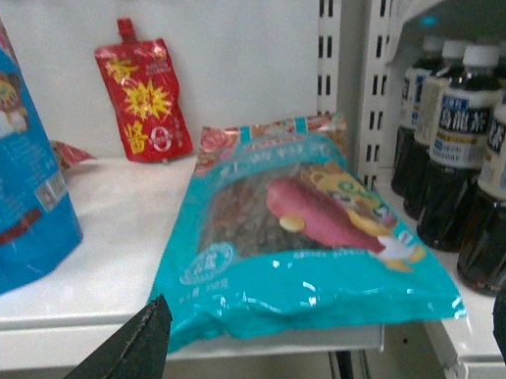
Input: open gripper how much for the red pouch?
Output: 9.1 cm.
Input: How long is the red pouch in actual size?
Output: 17.8 cm.
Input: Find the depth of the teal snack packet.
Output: 29.1 cm.
